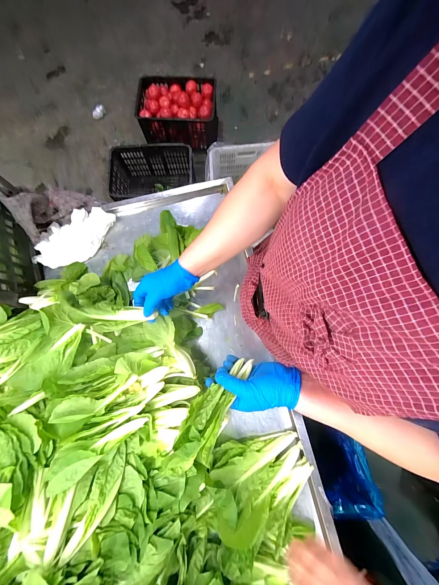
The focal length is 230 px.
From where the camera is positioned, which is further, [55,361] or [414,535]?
[414,535]

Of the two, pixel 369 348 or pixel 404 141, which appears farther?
pixel 369 348

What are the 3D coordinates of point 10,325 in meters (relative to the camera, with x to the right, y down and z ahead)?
(-0.430, 0.069, 0.475)

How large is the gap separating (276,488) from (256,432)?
108 mm

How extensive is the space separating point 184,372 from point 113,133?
72.69 inches

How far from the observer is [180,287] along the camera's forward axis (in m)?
0.449

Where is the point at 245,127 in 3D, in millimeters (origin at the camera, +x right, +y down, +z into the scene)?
(185, -1190, 1673)

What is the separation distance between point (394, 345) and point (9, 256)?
29.59 inches

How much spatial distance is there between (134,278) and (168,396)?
304mm

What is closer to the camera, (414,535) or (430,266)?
(430,266)

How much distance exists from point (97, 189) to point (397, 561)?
2.207 meters

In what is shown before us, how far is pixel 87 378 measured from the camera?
43.1cm

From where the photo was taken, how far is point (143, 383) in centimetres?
46.5

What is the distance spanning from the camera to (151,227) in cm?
65.1

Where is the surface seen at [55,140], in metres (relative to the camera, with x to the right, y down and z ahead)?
(-1.168, -1.086, 1.654)

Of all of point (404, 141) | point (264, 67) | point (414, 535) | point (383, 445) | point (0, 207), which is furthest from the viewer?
point (264, 67)

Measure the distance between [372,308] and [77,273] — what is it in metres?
0.647

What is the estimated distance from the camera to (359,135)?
0.571ft

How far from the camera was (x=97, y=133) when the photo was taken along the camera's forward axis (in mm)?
1597

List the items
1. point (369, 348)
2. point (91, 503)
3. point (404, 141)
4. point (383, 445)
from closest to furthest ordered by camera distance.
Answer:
point (404, 141), point (369, 348), point (383, 445), point (91, 503)

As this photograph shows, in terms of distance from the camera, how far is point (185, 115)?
1.385 metres

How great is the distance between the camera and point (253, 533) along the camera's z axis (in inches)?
16.47

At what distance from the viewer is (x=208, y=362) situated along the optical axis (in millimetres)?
577
